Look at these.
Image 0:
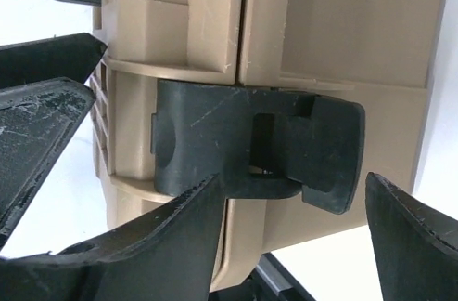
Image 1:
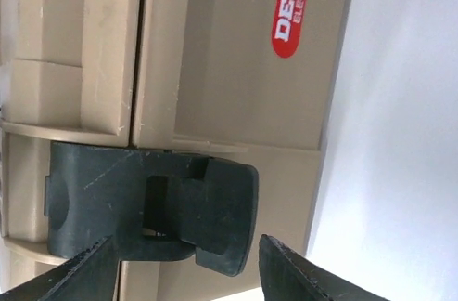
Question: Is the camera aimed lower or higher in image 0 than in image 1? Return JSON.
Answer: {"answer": "lower"}

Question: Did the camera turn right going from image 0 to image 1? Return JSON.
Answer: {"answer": "yes"}

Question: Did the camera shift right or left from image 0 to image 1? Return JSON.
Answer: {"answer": "right"}

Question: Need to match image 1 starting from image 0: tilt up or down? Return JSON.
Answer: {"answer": "up"}

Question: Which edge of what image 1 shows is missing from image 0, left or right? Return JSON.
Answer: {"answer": "right"}

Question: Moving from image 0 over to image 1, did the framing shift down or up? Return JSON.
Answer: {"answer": "up"}

